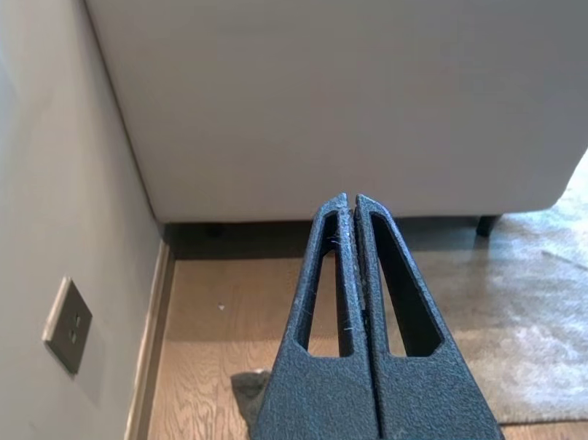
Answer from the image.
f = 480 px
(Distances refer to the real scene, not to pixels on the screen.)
**I'd like to know the distance between point x=502, y=277 and point x=316, y=81.**
63.2 centimeters

**What's the camera's distance to point x=181, y=177?**
87.4 centimeters

**What's nearer the camera in this picture, point x=316, y=81 or point x=578, y=289?**
point x=316, y=81

